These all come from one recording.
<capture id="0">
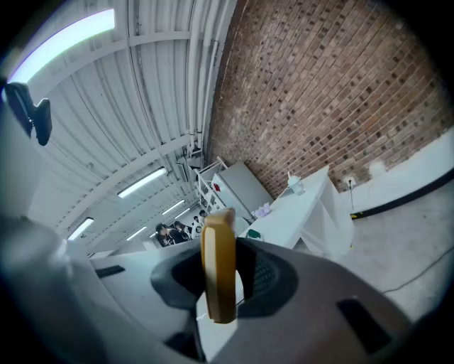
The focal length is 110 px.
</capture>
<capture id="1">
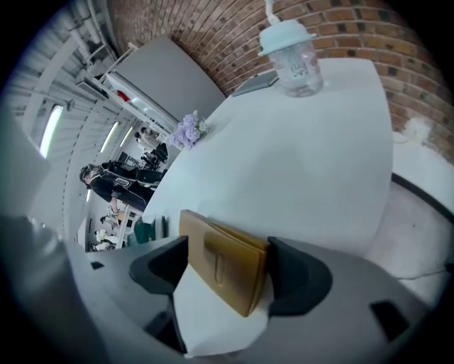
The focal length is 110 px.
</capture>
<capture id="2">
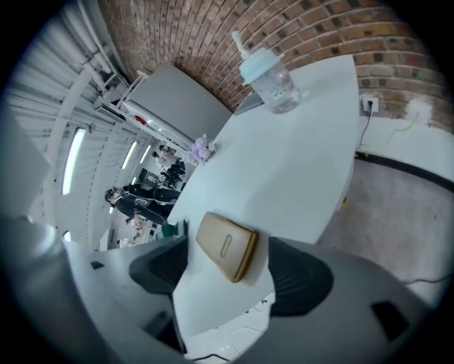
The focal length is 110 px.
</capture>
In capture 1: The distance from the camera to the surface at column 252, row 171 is 0.16 m.
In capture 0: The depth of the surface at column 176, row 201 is 4.57 m.
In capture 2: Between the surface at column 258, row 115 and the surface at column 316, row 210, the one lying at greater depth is the surface at column 258, row 115.
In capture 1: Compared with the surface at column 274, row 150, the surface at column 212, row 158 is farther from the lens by 0.10 m.
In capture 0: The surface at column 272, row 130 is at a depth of 1.16 m.
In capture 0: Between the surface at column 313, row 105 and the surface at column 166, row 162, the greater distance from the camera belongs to the surface at column 166, row 162.
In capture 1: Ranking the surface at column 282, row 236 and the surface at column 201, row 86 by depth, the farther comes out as the surface at column 201, row 86.
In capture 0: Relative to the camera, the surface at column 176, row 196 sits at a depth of 4.47 m.
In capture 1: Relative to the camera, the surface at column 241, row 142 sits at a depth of 0.21 m.
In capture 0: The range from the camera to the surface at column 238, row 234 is 1.62 m.
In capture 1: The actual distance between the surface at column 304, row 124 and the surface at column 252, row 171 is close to 0.11 m.
